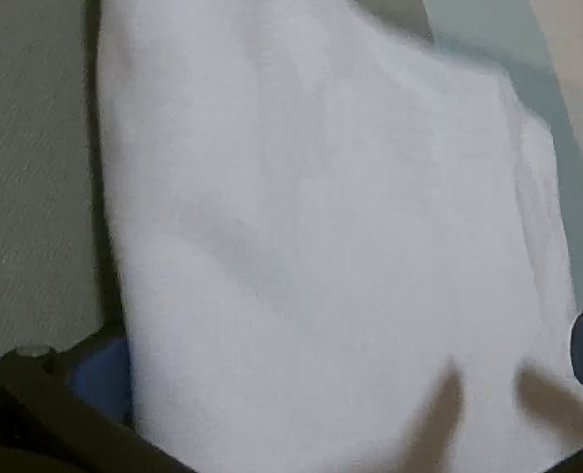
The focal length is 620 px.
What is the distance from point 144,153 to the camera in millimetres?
131

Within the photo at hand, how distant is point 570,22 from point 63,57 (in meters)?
0.495

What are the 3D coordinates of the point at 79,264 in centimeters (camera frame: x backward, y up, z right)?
(-13.5, -0.7, -4.8)

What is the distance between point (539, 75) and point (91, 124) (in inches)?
13.34

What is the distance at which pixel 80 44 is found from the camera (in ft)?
0.480

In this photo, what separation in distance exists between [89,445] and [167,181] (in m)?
0.068

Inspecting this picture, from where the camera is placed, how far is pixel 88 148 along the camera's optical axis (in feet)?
0.467

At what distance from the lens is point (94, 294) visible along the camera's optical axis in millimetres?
136

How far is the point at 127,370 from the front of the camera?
12.3 centimetres

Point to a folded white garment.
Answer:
(313, 188)

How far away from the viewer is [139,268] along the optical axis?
0.126m

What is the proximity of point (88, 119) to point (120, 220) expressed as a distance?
0.032m

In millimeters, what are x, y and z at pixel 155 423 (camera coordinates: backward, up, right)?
(-120, -38, -28)

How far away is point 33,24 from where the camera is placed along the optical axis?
0.137 metres

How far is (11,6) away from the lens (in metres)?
0.133
